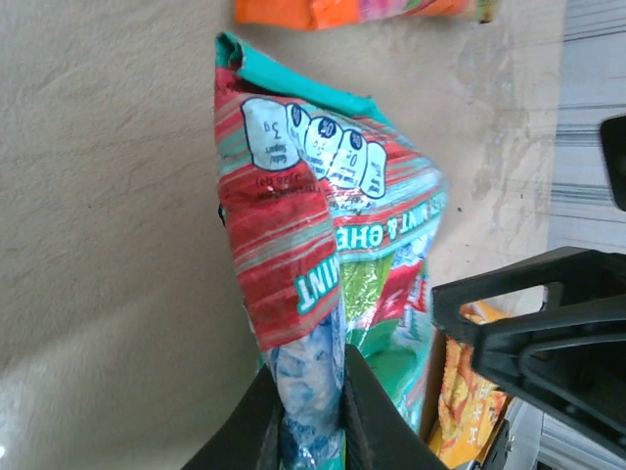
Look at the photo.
Depth comparison between pixel column 537, row 449 and the teal packet @ column 323, row 245: which is farther?
pixel column 537, row 449
Depth reading at pixel column 454, row 119 in cm? No need to be exact.
about 23 centimetres
For this image, is pixel column 154, row 251 less than 22 centimetres away from the camera?
yep
I'd like the distance from the camera to pixel column 169, row 330. Give it in cm. No need to be exact.
about 11 centimetres
